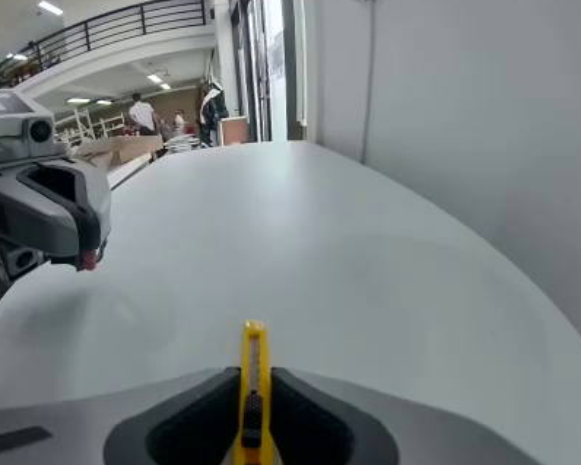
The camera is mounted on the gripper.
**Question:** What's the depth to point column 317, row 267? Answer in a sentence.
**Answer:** The camera is 209 millimetres from point column 317, row 267.

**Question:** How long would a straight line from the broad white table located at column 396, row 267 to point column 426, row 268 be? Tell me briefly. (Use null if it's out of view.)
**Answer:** Roughly 34 millimetres.

